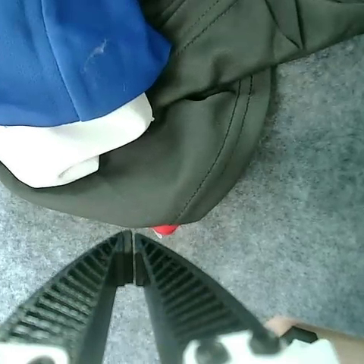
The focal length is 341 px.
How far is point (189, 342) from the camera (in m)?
0.078
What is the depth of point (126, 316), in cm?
23.8
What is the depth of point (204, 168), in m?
0.179
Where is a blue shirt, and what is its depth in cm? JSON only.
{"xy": [24, 53], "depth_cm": 13.8}
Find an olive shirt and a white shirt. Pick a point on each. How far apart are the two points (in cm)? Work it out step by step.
Olive shirt: pixel (198, 145), depth ≈ 17.9 cm
White shirt: pixel (70, 148), depth ≈ 18.0 cm
Difference across the image ≈ 6.7 cm
Depth difference = 18.0 − 17.9 = 0.1 cm
Straight-line distance = √(difference across the image² + depth difference²) = √(6.7² + 0.1²) = 6.7 cm
